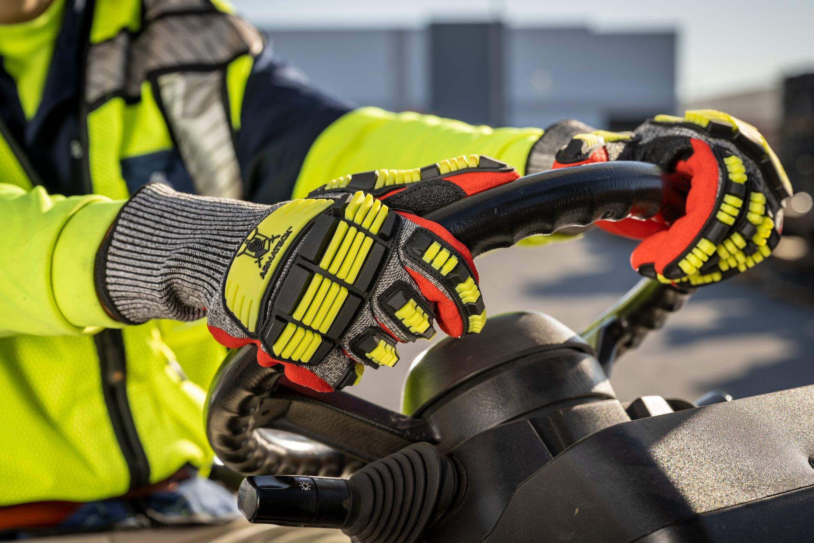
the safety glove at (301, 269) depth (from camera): 514 mm
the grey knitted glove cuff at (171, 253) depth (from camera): 585 mm
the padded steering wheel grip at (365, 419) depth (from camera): 589 mm
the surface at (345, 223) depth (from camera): 517 mm
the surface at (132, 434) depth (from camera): 784 mm
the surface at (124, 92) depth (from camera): 830 mm
